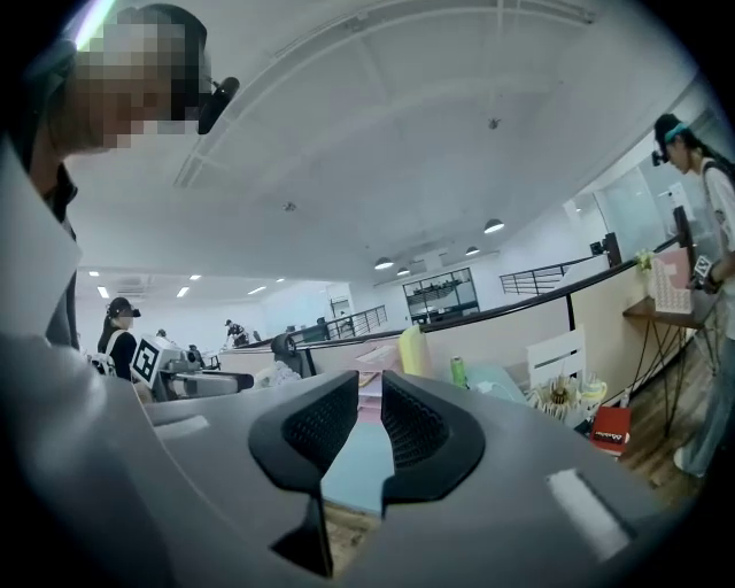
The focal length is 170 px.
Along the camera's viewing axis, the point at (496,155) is 2.69m out.
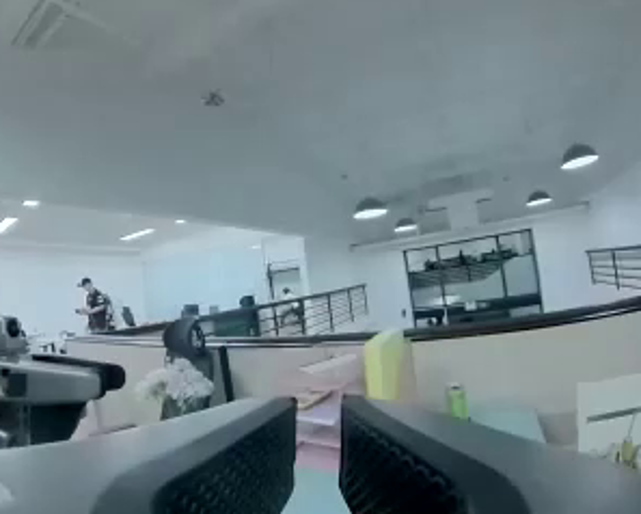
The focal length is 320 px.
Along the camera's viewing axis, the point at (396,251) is 7.45m out.
